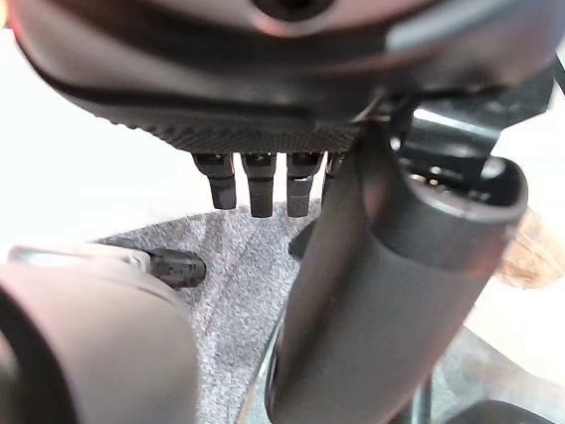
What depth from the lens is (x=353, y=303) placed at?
5.7 centimetres

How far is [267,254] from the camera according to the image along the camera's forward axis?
0.64m

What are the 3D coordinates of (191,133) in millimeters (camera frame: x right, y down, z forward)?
(-22, -19, 73)

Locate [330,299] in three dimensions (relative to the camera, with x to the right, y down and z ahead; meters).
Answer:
(0.010, 0.018, 0.061)

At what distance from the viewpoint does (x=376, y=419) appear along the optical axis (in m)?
0.07

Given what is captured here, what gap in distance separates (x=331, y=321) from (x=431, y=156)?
0.04 meters

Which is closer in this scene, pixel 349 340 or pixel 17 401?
pixel 349 340

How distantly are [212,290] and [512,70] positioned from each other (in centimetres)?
60.4

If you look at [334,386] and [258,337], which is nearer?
[334,386]

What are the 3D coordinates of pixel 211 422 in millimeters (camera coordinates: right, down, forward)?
(-136, 402, 558)

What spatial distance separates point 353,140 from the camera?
0.219ft

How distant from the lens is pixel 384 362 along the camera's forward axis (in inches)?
2.41

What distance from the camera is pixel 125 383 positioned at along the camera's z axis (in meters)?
0.12

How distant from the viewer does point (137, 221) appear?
58.3 centimetres

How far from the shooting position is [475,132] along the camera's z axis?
0.05 metres

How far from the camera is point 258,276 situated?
62.9 cm

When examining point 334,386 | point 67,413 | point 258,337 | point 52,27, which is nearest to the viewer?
point 52,27

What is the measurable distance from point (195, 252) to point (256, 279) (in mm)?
136

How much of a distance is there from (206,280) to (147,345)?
464 mm

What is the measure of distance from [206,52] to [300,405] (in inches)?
3.20

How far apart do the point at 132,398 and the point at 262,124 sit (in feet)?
0.42

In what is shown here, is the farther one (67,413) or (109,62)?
(67,413)

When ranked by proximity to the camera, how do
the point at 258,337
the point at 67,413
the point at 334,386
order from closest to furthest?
the point at 334,386 < the point at 67,413 < the point at 258,337
